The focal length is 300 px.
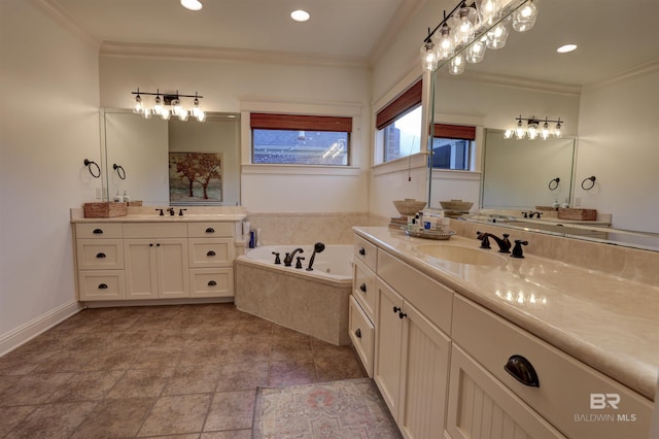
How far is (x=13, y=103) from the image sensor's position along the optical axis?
6.72 ft

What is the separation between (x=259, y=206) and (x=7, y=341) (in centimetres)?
218

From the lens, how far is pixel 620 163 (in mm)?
968

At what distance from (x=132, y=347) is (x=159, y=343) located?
17cm

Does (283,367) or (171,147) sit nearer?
(283,367)

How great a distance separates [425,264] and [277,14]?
2.46 m

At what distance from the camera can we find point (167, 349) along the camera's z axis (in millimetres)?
2074

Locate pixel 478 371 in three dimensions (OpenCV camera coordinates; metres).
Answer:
(0.37, 0.38, 0.75)

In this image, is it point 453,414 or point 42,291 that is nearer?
point 453,414

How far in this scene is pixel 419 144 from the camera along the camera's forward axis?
2293mm

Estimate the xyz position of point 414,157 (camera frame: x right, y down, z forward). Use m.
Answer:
(0.66, -0.48, 2.32)

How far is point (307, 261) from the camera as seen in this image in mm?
3172

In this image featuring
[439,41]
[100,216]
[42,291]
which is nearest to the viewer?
[439,41]

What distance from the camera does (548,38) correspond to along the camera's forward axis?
1202mm

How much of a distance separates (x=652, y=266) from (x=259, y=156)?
319 centimetres

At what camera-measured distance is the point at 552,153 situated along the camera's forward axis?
121 centimetres

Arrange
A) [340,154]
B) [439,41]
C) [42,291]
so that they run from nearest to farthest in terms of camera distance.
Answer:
1. [439,41]
2. [42,291]
3. [340,154]

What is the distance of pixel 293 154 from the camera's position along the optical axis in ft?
11.3

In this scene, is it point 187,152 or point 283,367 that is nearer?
point 283,367

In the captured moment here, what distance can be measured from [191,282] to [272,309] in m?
0.90

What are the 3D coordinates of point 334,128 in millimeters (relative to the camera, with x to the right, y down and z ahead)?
(53, -1037, 3391)

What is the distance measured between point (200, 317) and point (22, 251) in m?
1.33

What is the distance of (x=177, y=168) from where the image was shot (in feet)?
10.5
